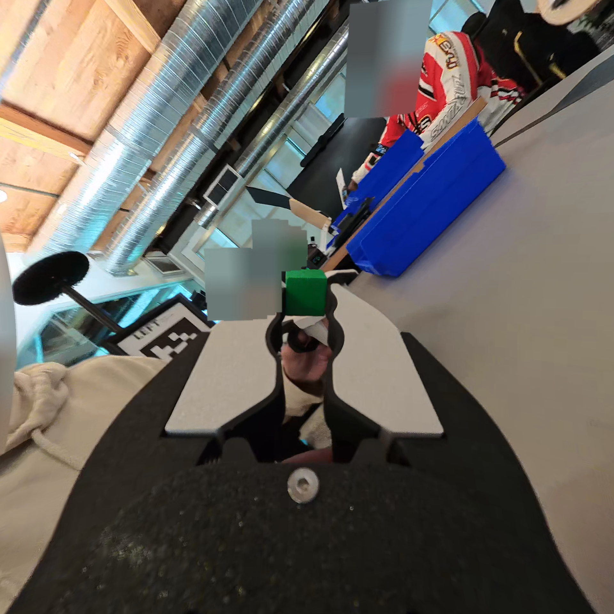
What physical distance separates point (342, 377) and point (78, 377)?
422mm

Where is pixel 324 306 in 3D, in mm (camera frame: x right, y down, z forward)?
(9, 0, 130)

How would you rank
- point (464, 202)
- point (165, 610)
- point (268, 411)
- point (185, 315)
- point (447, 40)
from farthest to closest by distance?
1. point (447, 40)
2. point (185, 315)
3. point (464, 202)
4. point (268, 411)
5. point (165, 610)

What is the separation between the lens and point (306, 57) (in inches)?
163.89

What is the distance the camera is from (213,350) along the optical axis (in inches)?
3.35

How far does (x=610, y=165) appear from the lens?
241 millimetres

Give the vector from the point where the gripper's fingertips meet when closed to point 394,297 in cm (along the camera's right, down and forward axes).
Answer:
(14.9, -0.7, 29.1)

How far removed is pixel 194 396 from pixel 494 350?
8.43 inches

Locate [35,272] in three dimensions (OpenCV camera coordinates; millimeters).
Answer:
(-1402, -179, 1329)

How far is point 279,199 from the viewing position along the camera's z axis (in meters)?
1.38

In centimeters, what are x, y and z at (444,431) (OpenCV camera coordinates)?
(3.3, 3.0, 6.3)

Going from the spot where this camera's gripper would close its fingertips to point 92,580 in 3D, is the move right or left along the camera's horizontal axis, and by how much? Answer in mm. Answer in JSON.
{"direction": "left", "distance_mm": 31}

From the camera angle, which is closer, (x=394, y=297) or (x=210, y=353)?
(x=210, y=353)

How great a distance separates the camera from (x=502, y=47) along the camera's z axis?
1.12 meters

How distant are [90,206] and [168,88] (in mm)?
1345

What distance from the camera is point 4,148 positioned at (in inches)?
87.91

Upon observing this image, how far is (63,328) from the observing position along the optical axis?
343.8 centimetres

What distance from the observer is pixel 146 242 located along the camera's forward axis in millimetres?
3590

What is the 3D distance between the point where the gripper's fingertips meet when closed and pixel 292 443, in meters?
0.46

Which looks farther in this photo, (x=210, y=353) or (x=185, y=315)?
(x=185, y=315)

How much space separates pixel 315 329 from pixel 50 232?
3.54 metres

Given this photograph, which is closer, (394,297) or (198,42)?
(394,297)

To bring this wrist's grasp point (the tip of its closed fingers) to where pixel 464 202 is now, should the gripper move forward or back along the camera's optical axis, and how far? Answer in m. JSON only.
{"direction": "forward", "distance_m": 0.320}

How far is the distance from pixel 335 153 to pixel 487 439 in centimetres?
443.6

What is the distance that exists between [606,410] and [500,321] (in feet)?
0.33

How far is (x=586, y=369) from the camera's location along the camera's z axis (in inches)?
5.46

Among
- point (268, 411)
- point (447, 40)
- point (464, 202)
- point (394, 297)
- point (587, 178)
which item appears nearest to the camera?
point (268, 411)
